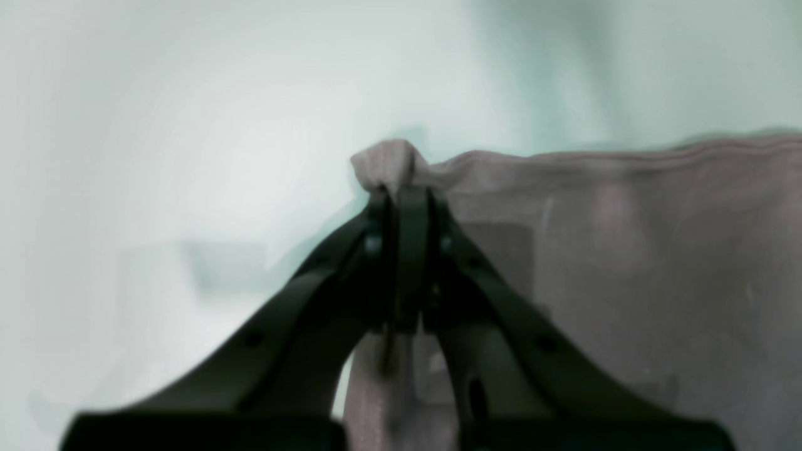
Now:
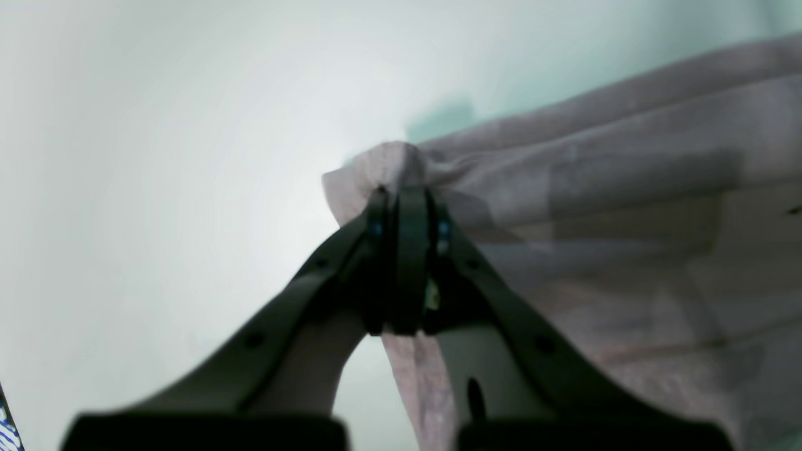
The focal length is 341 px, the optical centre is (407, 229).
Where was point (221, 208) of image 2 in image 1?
out of view
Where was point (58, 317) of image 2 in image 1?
out of view
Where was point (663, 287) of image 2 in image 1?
out of view
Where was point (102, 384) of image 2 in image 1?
out of view
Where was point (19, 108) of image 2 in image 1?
out of view
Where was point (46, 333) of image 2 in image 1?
out of view
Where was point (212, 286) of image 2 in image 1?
out of view
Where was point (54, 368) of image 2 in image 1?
out of view
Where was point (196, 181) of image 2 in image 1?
out of view
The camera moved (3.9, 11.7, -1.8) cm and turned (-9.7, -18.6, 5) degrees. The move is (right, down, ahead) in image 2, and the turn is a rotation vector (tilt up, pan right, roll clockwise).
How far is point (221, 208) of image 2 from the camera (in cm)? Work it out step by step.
In image 1: out of view, so can't triangulate
Depth ≈ 17.7 cm
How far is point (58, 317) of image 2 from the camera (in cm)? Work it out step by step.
In image 1: out of view, so can't triangulate
Depth ≈ 21.5 cm
